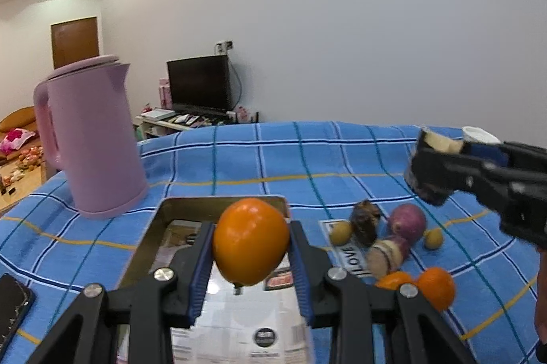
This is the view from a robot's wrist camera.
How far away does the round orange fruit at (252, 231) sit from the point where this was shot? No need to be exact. ~4 inches
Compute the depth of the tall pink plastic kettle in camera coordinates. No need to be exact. ~11 inches
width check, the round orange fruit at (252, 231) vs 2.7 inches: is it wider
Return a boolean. false
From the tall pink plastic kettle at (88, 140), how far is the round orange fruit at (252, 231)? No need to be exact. ~11 inches
